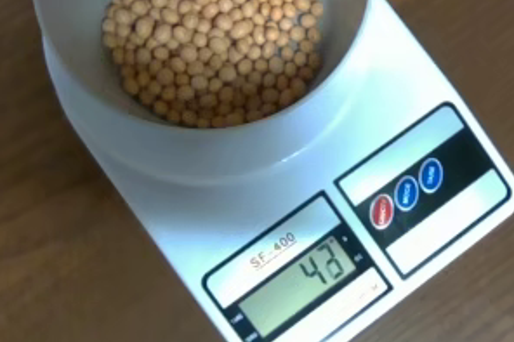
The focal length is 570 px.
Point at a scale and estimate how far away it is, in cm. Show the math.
Location: (301, 243)
Opposite edges: (146, 228), (412, 36)
Apparent span = √((412 - 146)² + (228 - 36)²) = 328 px
Real span ≈ 14.9 cm
Depth = focal length · real span / apparent span = 570 · 14.9 / 328 = 25.9 cm
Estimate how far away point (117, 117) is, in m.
0.205
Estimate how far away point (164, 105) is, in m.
0.225
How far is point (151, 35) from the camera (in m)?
0.225
